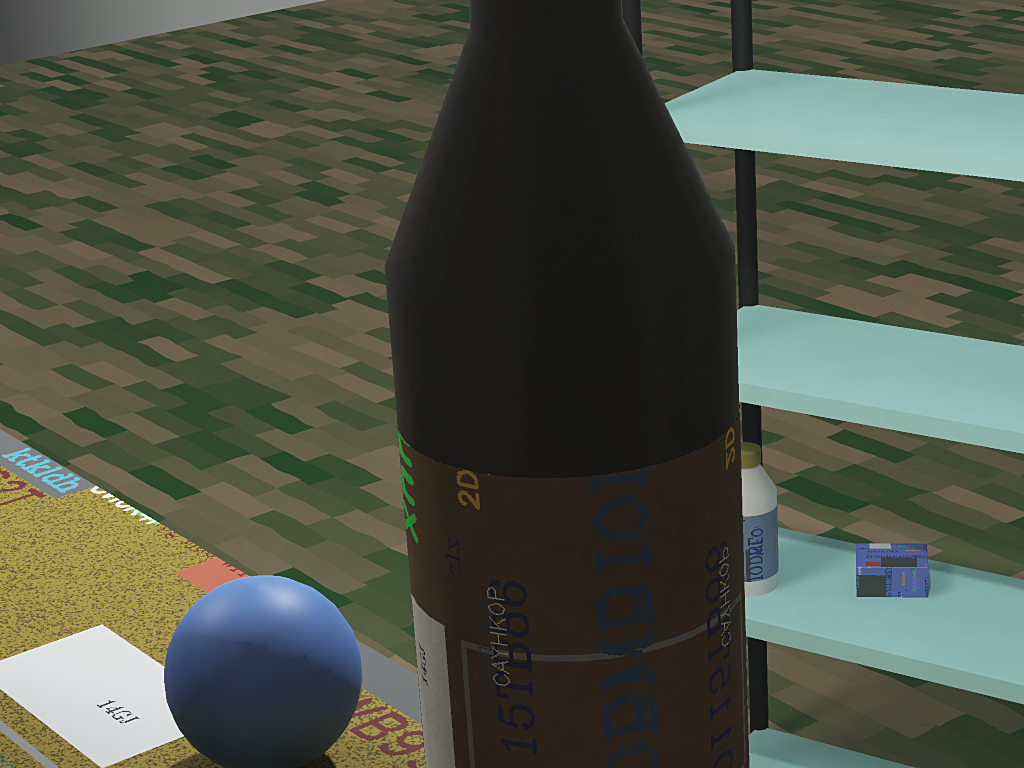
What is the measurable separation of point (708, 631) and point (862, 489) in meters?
2.481

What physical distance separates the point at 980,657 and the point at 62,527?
1.296 metres

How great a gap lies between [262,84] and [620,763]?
4.855 meters

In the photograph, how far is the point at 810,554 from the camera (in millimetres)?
2217

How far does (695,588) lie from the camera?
50.3 centimetres

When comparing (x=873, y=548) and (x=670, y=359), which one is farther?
(x=873, y=548)

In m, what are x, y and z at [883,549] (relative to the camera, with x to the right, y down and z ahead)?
(0.341, 0.152, 2.146)

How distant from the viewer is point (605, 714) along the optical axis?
0.503 meters

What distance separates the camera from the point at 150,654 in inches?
29.60

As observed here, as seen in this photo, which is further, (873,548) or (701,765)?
(873,548)

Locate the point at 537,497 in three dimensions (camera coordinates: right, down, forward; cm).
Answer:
(0.5, 2.4, 48.6)

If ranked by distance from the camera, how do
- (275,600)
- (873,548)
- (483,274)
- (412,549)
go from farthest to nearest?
1. (873,548)
2. (275,600)
3. (412,549)
4. (483,274)

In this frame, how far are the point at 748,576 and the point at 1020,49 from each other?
3276mm

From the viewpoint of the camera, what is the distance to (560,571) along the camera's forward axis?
49.1cm

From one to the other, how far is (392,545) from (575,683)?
2391mm

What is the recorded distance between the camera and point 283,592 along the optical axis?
2.166 ft

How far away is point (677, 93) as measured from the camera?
4.958 metres

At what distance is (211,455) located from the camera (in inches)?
125.81

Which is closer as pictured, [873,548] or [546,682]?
[546,682]

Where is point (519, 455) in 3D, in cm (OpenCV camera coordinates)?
(0.2, 1.5, 48.3)

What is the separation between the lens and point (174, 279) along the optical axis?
3.949m

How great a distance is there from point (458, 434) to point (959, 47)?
4876 mm

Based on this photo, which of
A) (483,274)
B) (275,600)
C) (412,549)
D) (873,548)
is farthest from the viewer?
(873,548)
